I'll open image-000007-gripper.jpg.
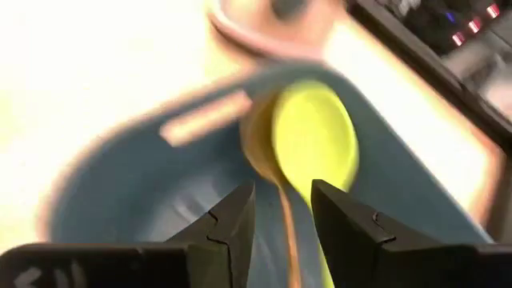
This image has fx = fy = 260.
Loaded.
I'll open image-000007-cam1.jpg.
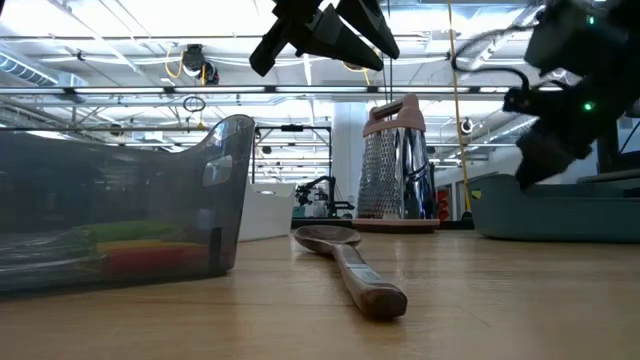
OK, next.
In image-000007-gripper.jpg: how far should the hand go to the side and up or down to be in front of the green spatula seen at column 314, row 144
2.1 cm right; 0.5 cm up
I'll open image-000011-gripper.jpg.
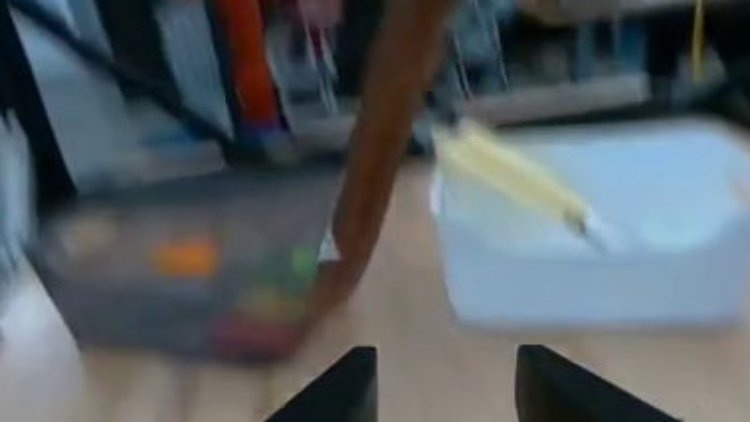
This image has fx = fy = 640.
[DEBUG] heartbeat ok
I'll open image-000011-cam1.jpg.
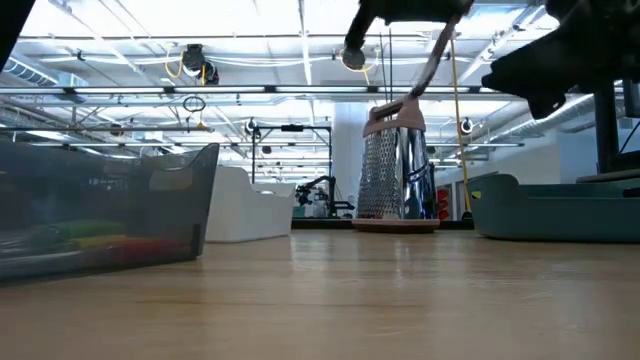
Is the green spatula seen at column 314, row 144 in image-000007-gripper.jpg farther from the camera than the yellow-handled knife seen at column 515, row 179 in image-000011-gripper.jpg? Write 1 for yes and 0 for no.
0
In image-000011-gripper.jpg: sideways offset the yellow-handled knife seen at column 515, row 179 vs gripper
8.0 cm right
